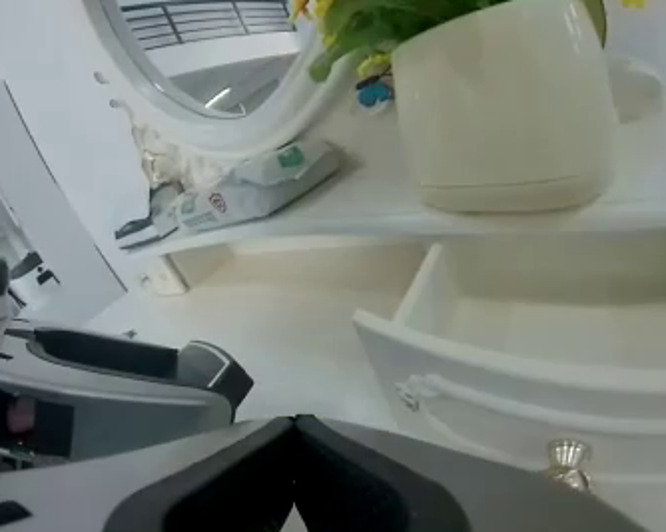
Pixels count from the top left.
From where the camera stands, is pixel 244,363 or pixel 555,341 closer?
pixel 555,341
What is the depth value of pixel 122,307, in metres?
around 0.503 m
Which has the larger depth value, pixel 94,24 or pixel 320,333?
pixel 94,24
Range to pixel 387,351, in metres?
around 0.117 m
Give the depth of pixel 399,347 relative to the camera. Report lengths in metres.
around 0.109 m
